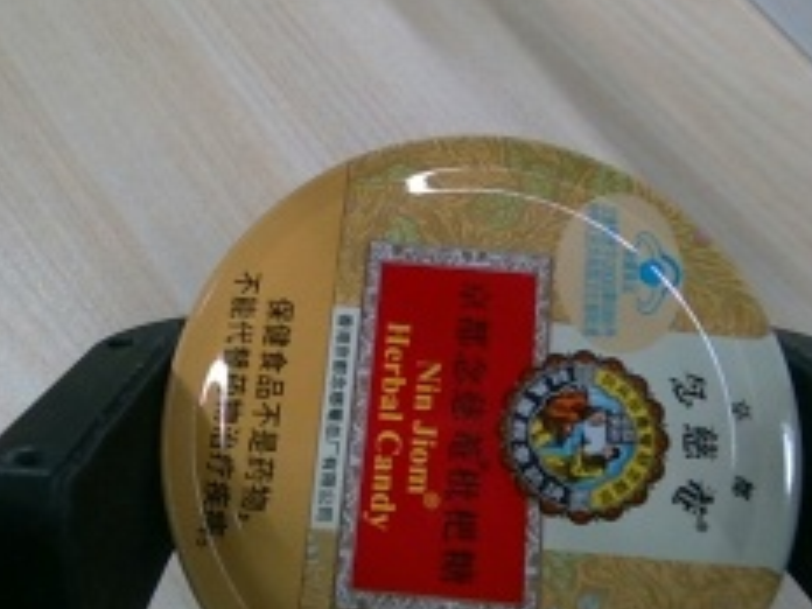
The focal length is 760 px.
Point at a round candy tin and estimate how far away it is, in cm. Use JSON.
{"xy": [477, 456], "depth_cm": 6.9}
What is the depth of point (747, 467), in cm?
6.8
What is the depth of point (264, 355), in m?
0.07
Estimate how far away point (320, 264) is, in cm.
7.4
